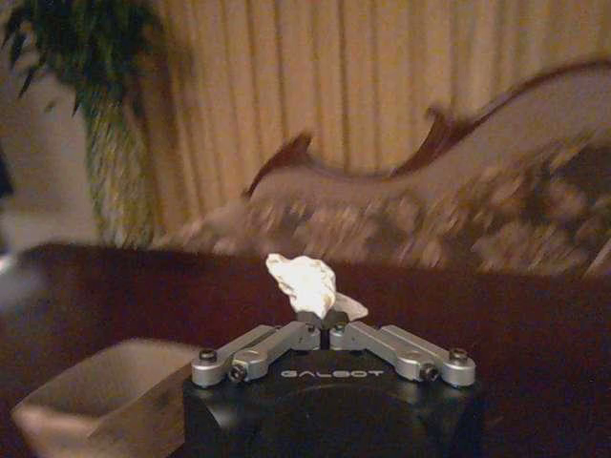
Report the depth value at pixel [546, 298].

1.2 feet

What is the distance between the camera and pixel [101, 89]?

5.9 feet

Estimate the real-world distance between pixel [172, 393] and pixel [546, 298].

1.2 feet

Depth check: is pixel [531, 135] in front of pixel [158, 100] from the camera's point of view?

yes

